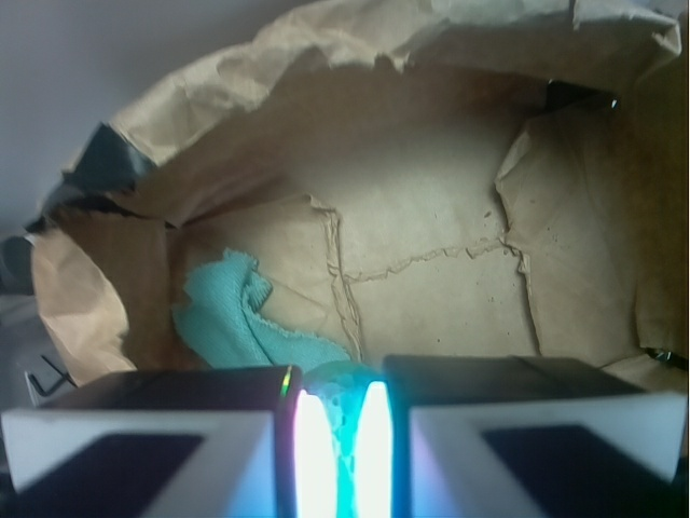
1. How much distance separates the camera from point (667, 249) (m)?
0.17
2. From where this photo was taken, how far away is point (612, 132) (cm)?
18
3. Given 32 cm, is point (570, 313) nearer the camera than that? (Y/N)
Y
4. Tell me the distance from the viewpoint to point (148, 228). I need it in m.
0.18
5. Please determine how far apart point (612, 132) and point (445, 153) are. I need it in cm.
9
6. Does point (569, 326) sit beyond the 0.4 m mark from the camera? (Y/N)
N
